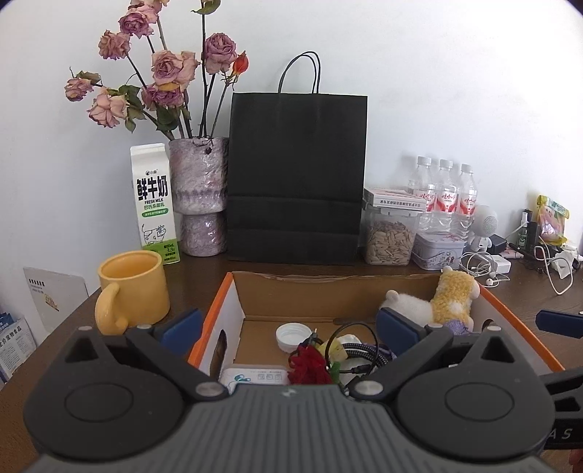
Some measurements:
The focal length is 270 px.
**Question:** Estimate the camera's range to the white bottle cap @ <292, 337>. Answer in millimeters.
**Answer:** About 295 mm from the camera.

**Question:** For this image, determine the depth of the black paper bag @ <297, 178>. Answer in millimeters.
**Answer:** Approximately 485 mm.

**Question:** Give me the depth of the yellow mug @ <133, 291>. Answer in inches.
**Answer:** The camera is 11.4 in from the yellow mug @ <133, 291>.

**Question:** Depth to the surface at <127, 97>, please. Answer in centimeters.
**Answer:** Around 37.3 cm.

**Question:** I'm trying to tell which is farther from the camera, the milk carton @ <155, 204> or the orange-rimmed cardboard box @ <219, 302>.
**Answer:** It would be the milk carton.

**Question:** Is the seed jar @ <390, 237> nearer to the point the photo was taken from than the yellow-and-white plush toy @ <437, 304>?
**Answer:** no

